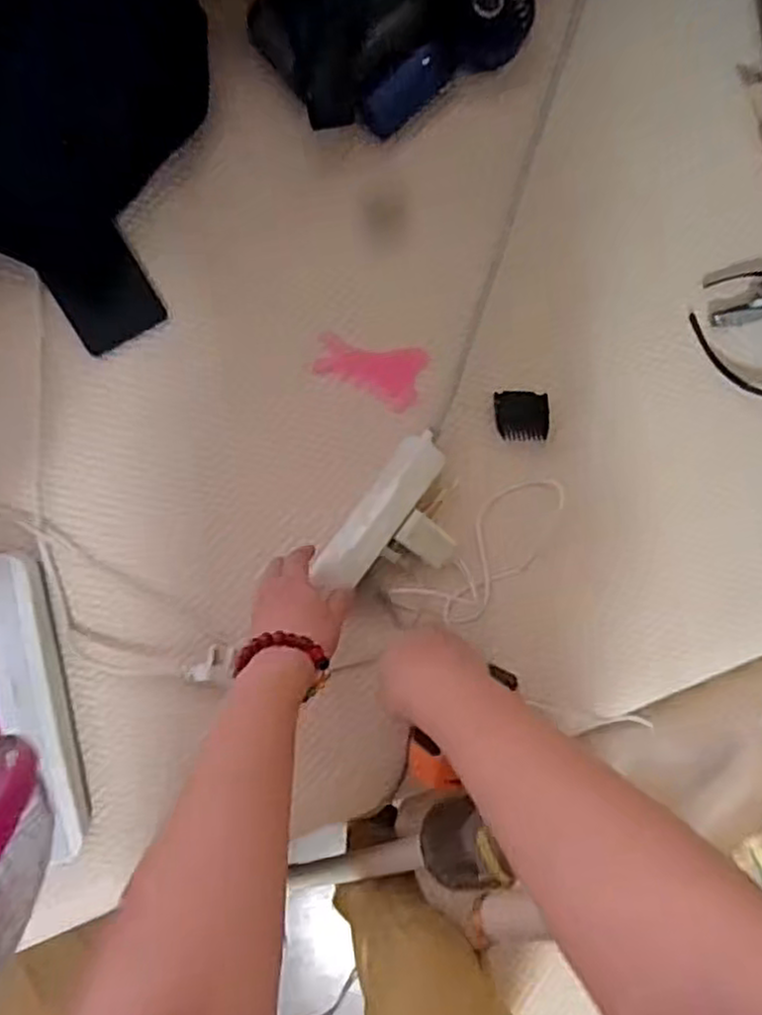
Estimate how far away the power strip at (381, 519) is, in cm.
65.9
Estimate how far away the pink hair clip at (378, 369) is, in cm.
67.6
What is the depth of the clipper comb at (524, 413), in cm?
67.2
